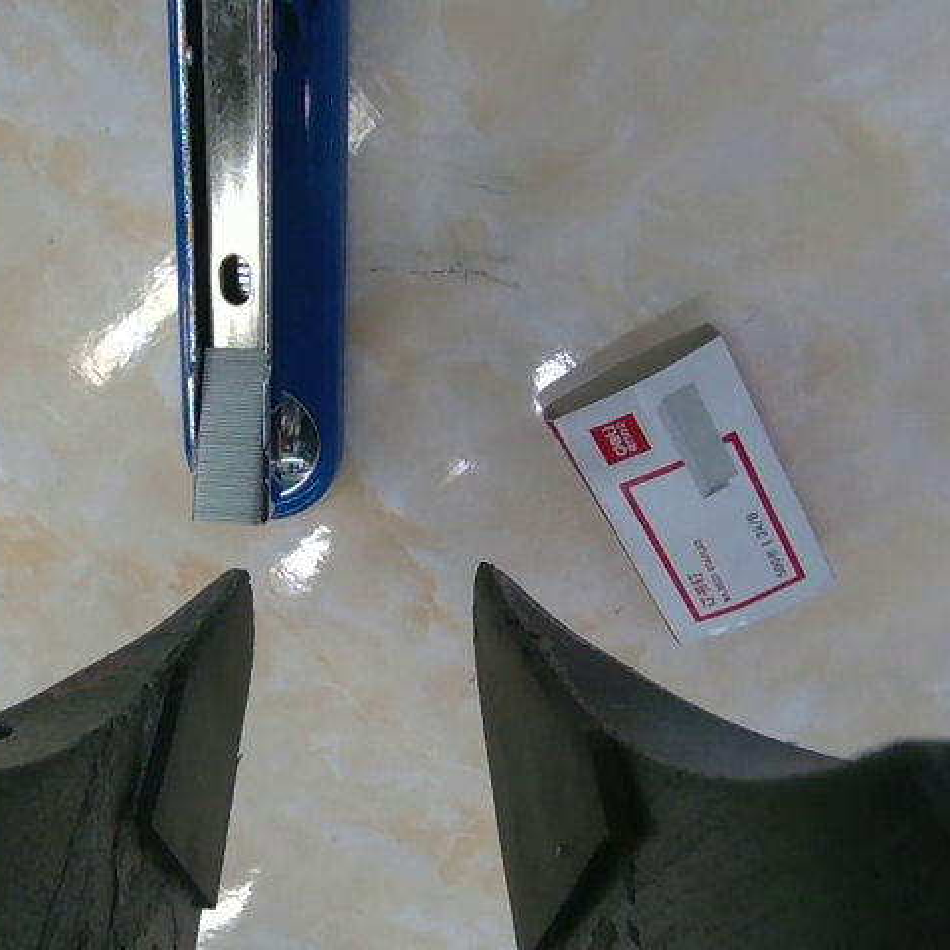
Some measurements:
(1) Next: overall length of the white box. Roughly is fine.
Solution: around 0.07 metres
(2) Is it the blue stapler at (258, 64) or the red label that's closer to the camera?
Solution: the blue stapler
(3) Does a 0.06 metres opening suffice to grasp the white box across its width?
Solution: yes
(4) I'd like to know the distance between the white box at (664, 436) and the blue stapler at (258, 64). Roughly is fine.
Solution: around 0.11 metres
